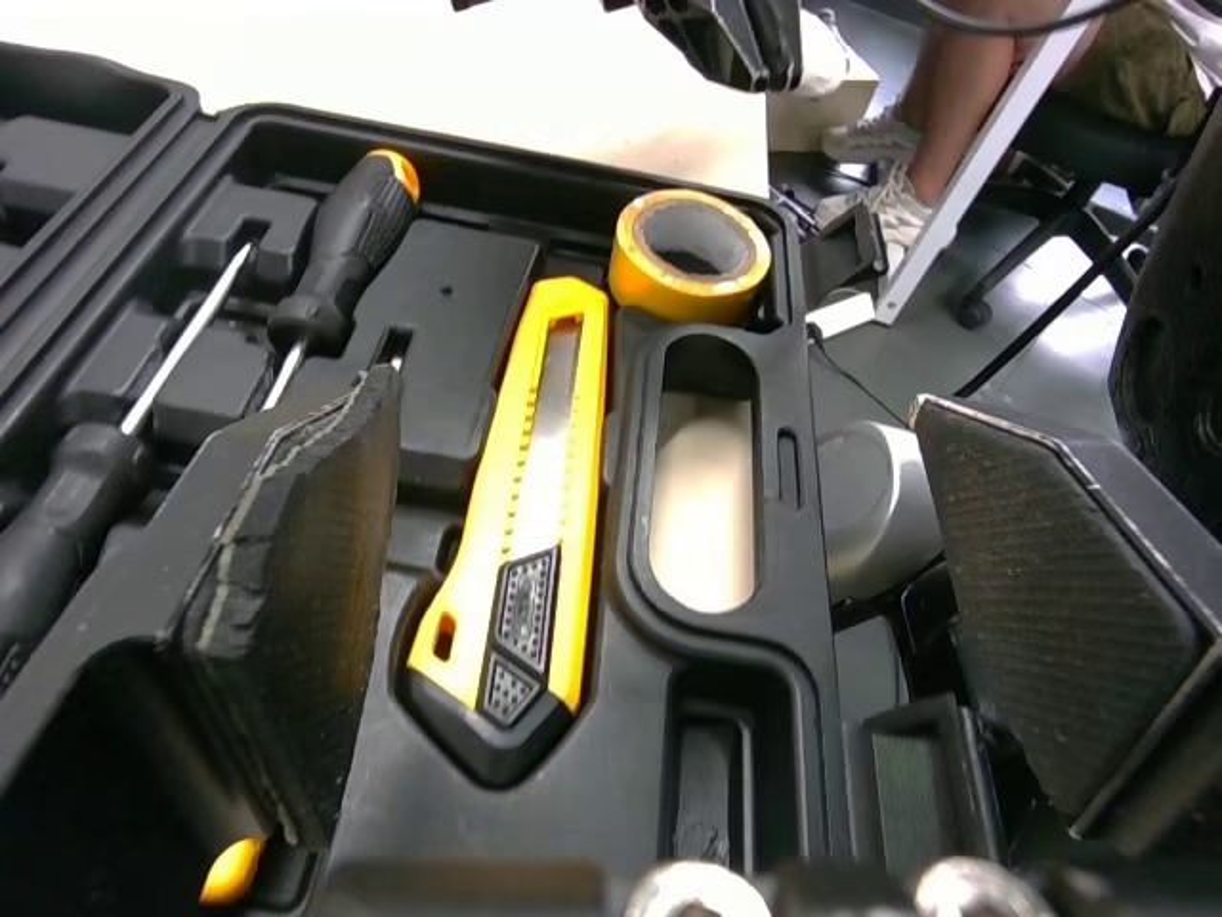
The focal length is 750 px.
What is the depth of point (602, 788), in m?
0.14
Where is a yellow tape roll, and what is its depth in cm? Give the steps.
Pixel: (692, 297)
Edges: (612, 245), (769, 271)
Apparent size = √((769 − 612)² + (271 − 245)²) = 159 px
True size ≈ 4.7 cm
Distance = focal length × true size / apparent size = 750 × 4.7 / 159 = 22.2 cm
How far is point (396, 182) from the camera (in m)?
0.24
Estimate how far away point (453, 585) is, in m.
0.16
